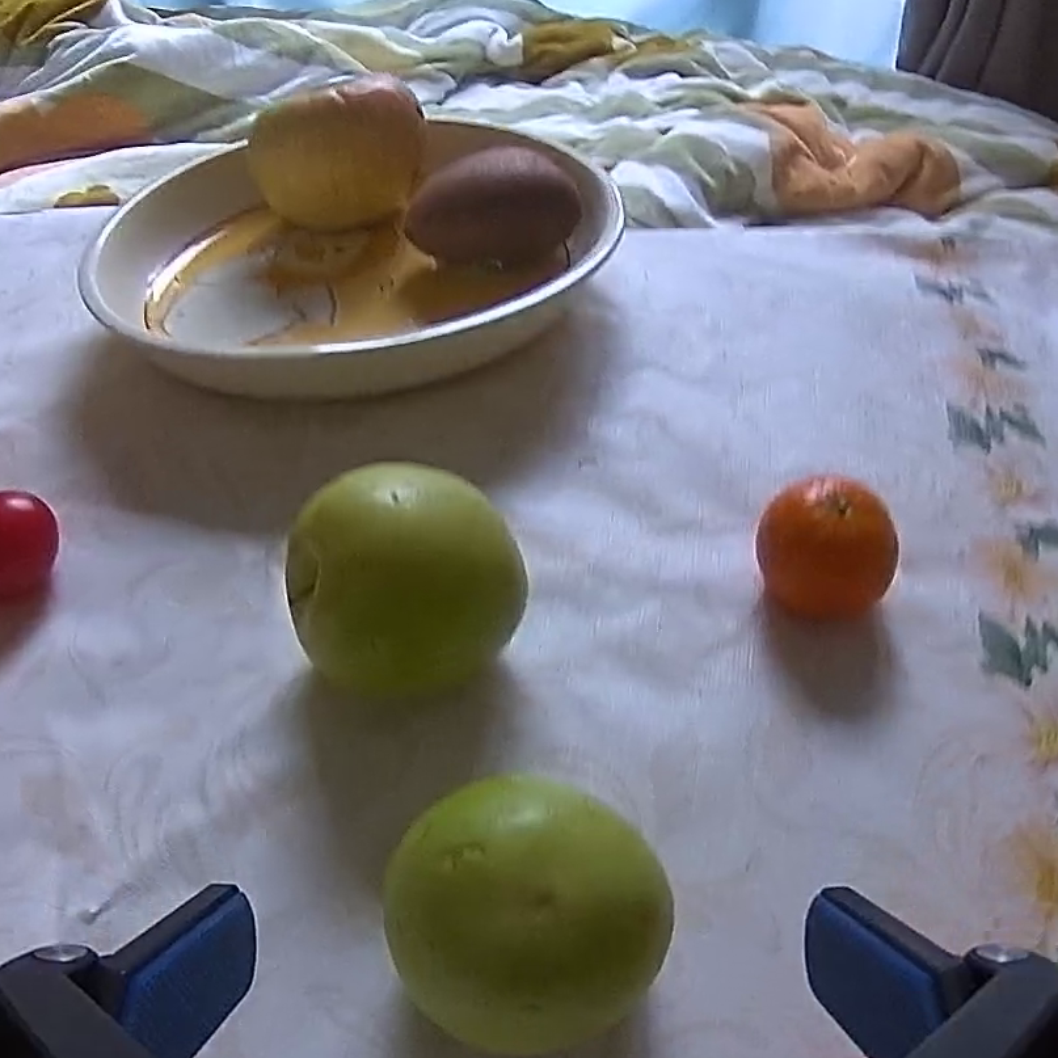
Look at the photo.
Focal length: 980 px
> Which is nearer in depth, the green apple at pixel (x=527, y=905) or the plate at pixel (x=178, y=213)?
green apple
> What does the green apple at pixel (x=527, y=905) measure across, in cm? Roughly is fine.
5
